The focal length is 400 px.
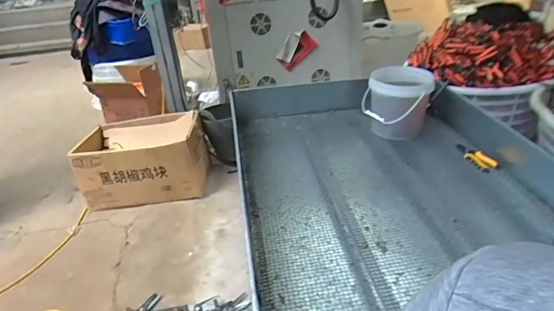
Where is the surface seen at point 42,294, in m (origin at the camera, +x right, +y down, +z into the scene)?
(-0.707, 0.420, 1.207)

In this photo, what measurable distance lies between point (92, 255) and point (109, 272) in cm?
12.9

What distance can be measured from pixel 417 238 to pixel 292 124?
0.716 m

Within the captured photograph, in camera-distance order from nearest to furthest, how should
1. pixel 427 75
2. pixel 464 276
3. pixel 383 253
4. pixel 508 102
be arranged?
pixel 464 276
pixel 383 253
pixel 427 75
pixel 508 102

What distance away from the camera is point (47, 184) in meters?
1.836

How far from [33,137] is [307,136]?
1.463 metres

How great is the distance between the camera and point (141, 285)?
1210 mm

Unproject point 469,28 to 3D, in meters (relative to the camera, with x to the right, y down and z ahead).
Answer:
(0.852, -0.562, 1.769)

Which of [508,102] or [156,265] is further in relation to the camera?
[508,102]

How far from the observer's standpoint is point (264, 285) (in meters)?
0.898

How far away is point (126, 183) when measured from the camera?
5.058 feet

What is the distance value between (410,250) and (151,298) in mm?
735

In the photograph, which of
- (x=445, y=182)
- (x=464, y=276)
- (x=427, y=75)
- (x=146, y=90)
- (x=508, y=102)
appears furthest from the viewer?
(x=146, y=90)

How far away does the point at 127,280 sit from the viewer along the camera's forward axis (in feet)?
4.082

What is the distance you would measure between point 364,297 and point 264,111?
0.883m

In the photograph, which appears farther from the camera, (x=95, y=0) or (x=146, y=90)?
(x=95, y=0)

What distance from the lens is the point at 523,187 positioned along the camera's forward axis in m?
1.155

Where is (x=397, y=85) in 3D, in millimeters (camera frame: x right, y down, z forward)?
(390, -225, 1294)

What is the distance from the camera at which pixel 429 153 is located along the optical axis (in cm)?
133.7

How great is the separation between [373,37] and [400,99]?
1.265 metres

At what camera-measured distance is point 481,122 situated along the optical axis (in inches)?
56.70

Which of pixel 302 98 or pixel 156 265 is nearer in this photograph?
pixel 156 265

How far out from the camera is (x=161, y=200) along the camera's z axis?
5.184ft
